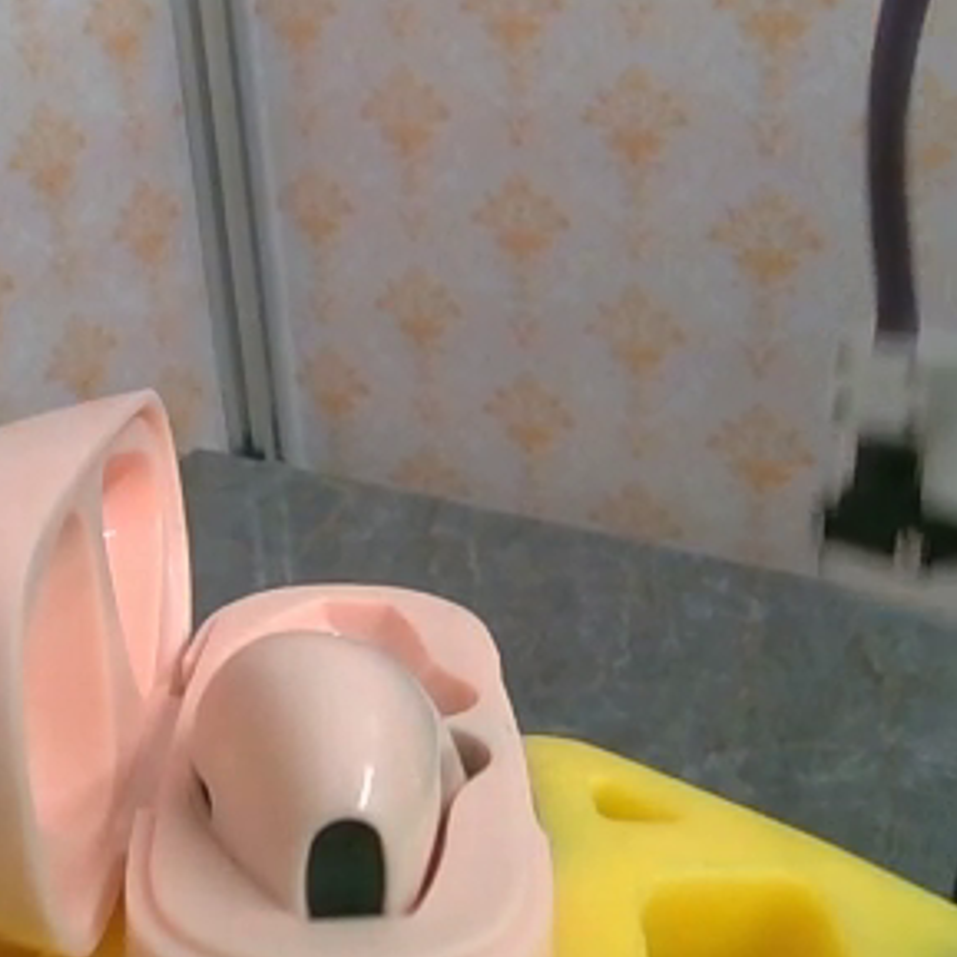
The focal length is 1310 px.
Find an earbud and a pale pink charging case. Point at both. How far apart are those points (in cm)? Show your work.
Earbud: at (329, 773), depth ≈ 5.7 cm
Pale pink charging case: at (4, 673), depth ≈ 5.4 cm
Difference in the image plane ≈ 1.4 cm
Depth difference = 5.7 − 5.4 = 0.3 cm
Total distance = √(difference in the image plane² + depth difference²) = √(1.4² + 0.3²) = 1.4 cm
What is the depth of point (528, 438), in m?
0.804
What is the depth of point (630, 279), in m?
0.731
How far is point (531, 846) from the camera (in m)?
0.062
